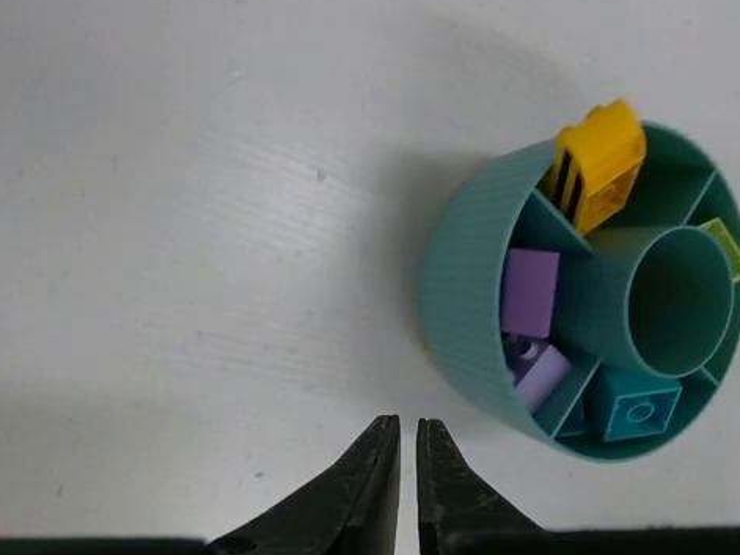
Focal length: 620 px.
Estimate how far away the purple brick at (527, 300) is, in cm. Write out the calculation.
Actual size ≈ 3.2 cm
Edges: (523, 336), (533, 250)
Size in pixels = √((533 - 523)² + (336 - 250)²) = 87 px
Distance from the camera = focal length × actual size / size in pixels = 620 × 3.2 / 87 = 22.8 cm
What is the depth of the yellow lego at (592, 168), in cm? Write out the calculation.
Actual size ≈ 4.2 cm
Edges: (551, 199), (643, 131)
Size in pixels = √((643 - 551)² + (199 - 131)²) = 114 px
Distance from the camera = focal length × actual size / size in pixels = 620 × 4.2 / 114 = 22.8 cm
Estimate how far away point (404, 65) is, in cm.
30.3
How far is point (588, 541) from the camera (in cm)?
3.4
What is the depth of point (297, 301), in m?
0.297
